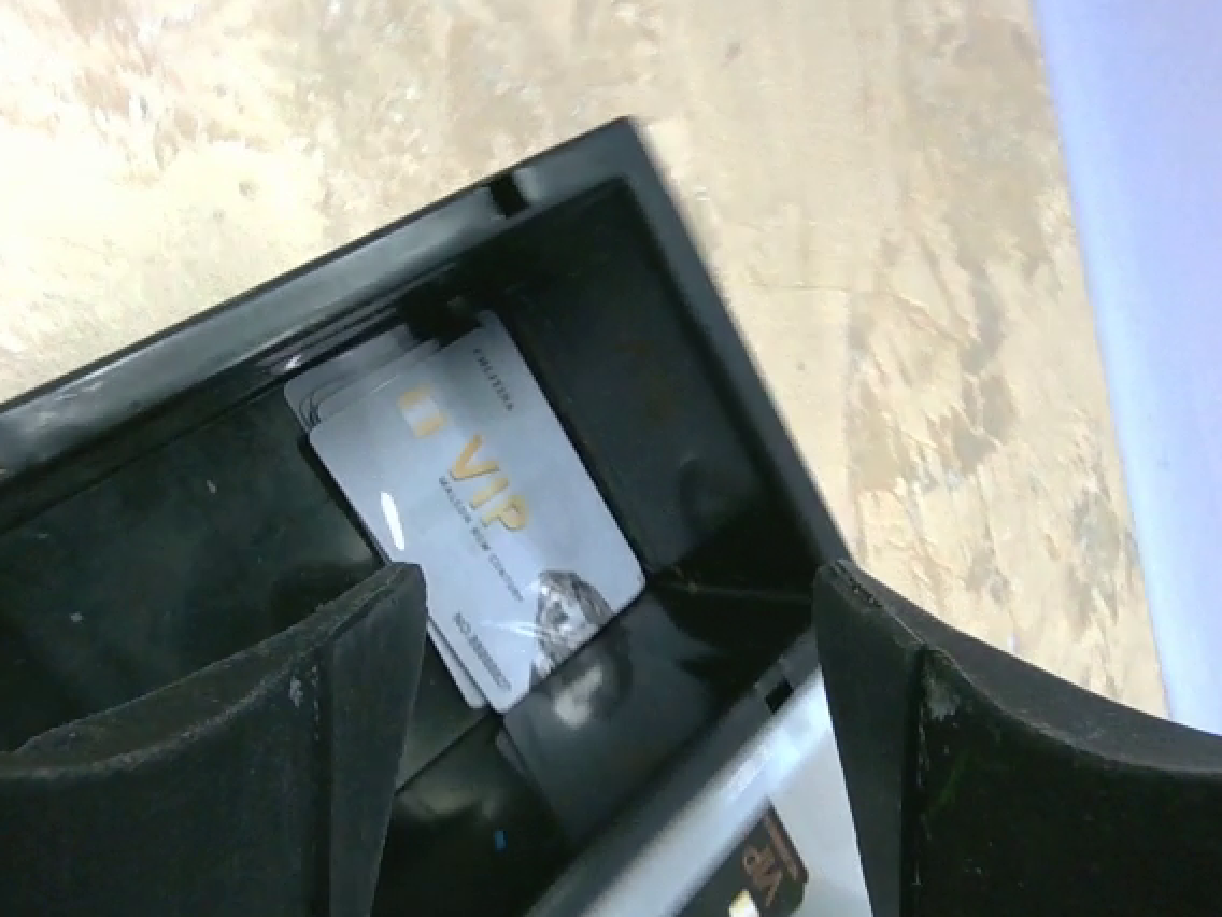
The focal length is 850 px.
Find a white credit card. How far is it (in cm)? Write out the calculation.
Location: (455, 461)
Edges: (400, 375), (579, 644)
Size in pixels = sqrt((579 - 400)^2 + (644 - 375)^2) = 323 px
Physical size: about 8.4 cm
Distance from the camera = focal length * physical size / size in pixels = 850 * 8.4 / 323 = 22.1 cm
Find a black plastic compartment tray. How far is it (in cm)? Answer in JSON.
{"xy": [140, 519], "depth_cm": 18.0}
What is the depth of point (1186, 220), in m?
0.37
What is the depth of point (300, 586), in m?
0.20
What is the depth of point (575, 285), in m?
0.20
